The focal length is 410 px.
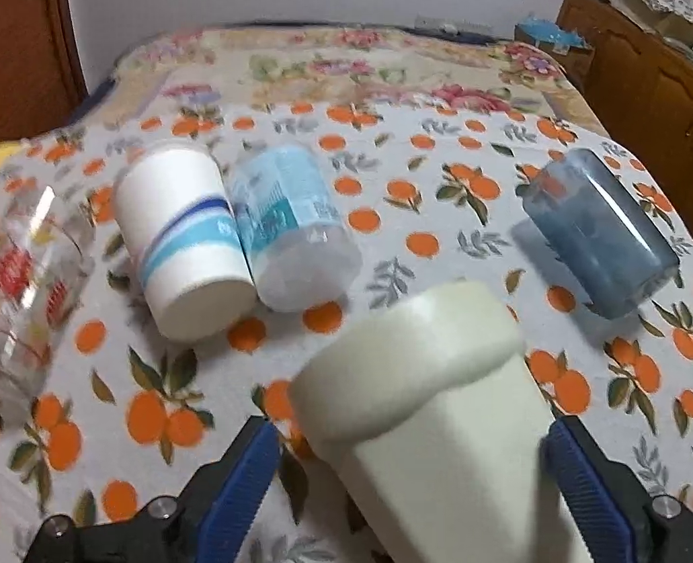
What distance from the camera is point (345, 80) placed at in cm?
91.4

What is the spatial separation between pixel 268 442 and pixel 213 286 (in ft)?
0.29

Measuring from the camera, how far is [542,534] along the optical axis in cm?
9.1

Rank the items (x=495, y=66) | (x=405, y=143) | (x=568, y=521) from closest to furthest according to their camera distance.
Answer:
(x=568, y=521) → (x=405, y=143) → (x=495, y=66)

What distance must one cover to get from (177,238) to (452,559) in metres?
0.16

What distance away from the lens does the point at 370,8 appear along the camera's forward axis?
1740 millimetres

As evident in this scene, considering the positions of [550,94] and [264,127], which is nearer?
[264,127]

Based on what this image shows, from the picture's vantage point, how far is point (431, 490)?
0.10 metres

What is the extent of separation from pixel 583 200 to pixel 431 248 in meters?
0.10

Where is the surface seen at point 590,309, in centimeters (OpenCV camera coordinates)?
(15.5, 1.6, 23.1)

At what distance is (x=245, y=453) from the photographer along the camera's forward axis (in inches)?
3.72

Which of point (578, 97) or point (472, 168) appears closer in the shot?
point (472, 168)

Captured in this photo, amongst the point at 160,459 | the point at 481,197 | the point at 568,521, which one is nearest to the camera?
the point at 568,521

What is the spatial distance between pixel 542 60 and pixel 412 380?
1.37 metres

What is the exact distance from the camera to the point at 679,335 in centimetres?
22.3

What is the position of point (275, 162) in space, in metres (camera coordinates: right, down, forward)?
(-0.038, -0.062, 0.206)

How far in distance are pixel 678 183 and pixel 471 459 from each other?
1.57 m

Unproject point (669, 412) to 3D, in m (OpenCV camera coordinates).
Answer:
(0.197, 0.079, 0.188)

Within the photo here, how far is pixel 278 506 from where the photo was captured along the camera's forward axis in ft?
0.52

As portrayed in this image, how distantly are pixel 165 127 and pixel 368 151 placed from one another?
181 millimetres

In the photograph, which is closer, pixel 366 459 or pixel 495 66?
pixel 366 459

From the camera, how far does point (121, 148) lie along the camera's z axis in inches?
11.92

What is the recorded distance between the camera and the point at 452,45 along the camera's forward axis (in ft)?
3.77
